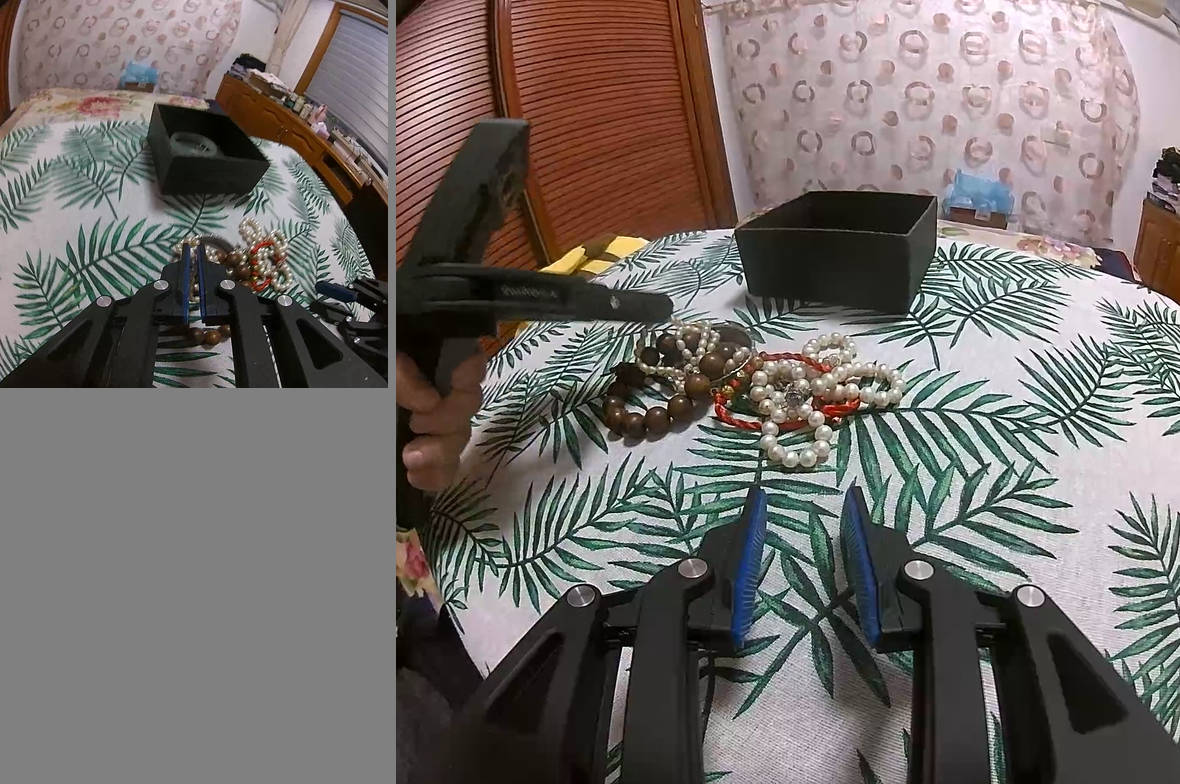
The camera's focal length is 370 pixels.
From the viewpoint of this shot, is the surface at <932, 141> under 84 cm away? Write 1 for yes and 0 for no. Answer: 0
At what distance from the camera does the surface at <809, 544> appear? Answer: 13 cm.
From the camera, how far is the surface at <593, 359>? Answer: 27 cm.
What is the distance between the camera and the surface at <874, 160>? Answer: 176 cm.
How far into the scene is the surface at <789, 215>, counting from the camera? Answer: 31 cm.
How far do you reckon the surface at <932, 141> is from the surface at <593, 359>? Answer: 207 cm.
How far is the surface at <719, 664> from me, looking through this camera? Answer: 10 cm.
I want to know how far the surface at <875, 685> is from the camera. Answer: 9 cm.
